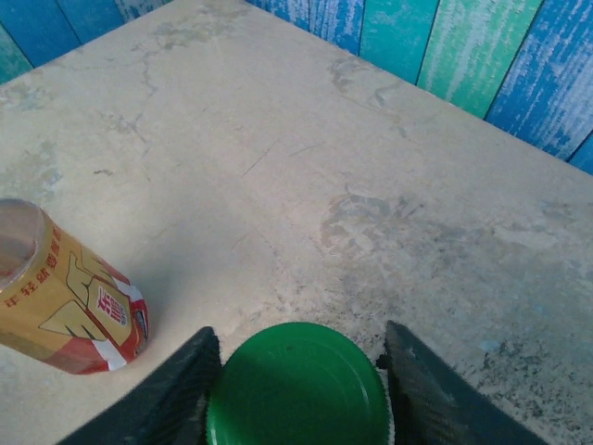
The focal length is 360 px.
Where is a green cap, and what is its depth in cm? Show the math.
Position in the image: (297, 385)
Edge pixels: (215, 383), (381, 383)
Span in pixels = 381 - 215 = 166 px
Physical span ≈ 3.8 cm
Depth = focal length × physical span / span in pixels = 360 × 3.8 / 166 = 8.2 cm
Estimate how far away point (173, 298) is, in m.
0.307
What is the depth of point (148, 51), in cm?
51.5
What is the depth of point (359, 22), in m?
0.465
